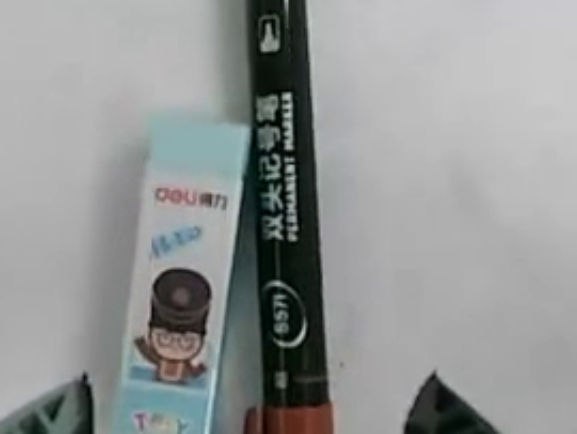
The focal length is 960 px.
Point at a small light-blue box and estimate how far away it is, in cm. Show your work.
Position in the image: (197, 163)
Edge pixels: (131, 296), (225, 308)
Size in pixels = sqrt((225 - 131)**2 + (308 - 296)**2) = 95 px
Real size ~ 1.6 cm
Depth = focal length * real size / size in pixels = 960 * 1.6 / 95 = 16.2 cm
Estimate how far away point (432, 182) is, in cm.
17.0
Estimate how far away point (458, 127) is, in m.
0.170
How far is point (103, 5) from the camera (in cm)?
17.6
